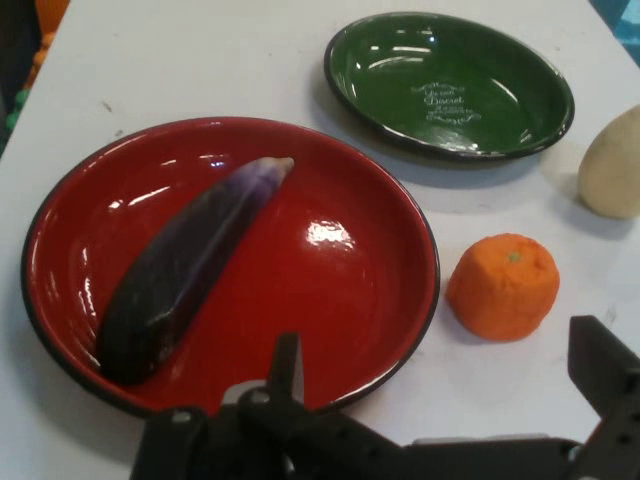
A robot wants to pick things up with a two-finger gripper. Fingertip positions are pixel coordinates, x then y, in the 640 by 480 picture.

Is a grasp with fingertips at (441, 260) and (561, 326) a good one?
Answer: Yes

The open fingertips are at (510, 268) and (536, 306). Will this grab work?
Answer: No

